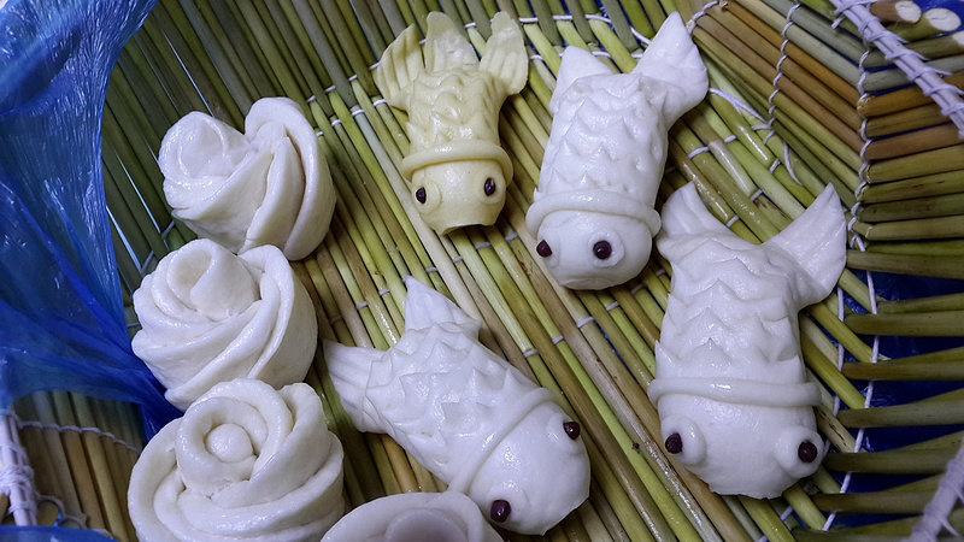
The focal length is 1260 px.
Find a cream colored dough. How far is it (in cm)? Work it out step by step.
Pixel: (454, 116)
Edge pixels: (445, 15), (457, 227)
Apparent size = √((457 - 445)² + (227 - 15)²) = 212 px
True size ≈ 8.4 cm
Depth = focal length · true size / apparent size = 1260 · 8.4 / 212 = 49.9 cm
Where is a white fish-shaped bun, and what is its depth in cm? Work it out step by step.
Pixel: (742, 345)
Edge pixels: (733, 492), (747, 243)
Apparent size = √((747 - 733)² + (492 - 243)²) = 249 px
True size ≈ 8.4 cm
Depth = focal length · true size / apparent size = 1260 · 8.4 / 249 = 42.5 cm
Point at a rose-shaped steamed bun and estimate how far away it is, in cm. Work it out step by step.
Pixel: (223, 319)
Edge pixels: (141, 322), (312, 317)
Apparent size = √((312 - 141)² + (322 - 317)²) = 171 px
True size ≈ 6.2 cm
Depth = focal length · true size / apparent size = 1260 · 6.2 / 171 = 45.7 cm
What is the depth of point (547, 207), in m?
0.465
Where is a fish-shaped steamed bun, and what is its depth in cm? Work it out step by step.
Pixel: (610, 158)
Edge pixels: (566, 286), (672, 13)
Apparent size = √((672 - 566)² + (286 - 13)²) = 293 px
True size ≈ 10.8 cm
Depth = focal length · true size / apparent size = 1260 · 10.8 / 293 = 46.4 cm
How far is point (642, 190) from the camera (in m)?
0.461
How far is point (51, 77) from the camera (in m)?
0.482
